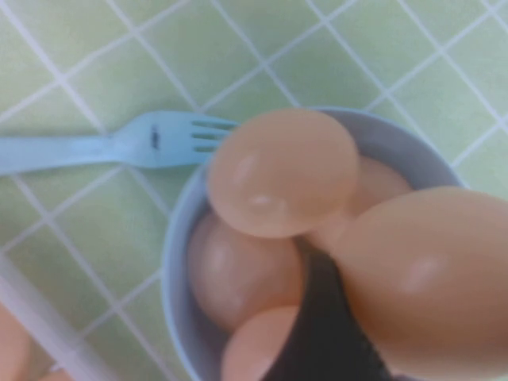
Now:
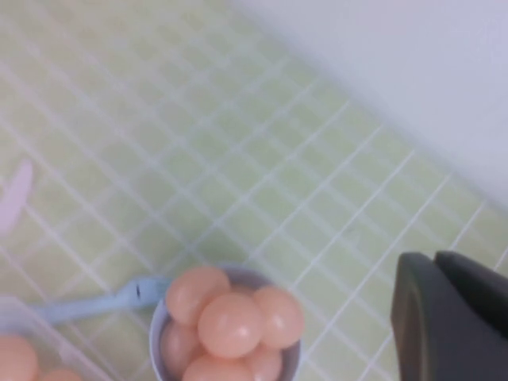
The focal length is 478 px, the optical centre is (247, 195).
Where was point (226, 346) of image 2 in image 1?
hidden
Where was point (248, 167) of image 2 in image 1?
out of view
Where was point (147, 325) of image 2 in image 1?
[167, 204]
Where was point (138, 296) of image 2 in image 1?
[155, 146]
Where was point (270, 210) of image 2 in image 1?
[430, 11]
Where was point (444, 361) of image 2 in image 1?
on the gripper
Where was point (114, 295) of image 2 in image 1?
[110, 137]
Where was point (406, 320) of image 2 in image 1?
on the gripper
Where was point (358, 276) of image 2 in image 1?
out of view
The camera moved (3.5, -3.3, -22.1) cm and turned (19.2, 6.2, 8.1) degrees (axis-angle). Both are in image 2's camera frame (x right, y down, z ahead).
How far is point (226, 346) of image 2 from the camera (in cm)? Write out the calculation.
In image 1: hidden, so can't triangulate
Depth by eye ≈ 33.9 cm
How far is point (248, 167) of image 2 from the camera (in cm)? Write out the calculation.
In image 1: out of view, so can't triangulate
Depth by eye ≈ 52.7 cm
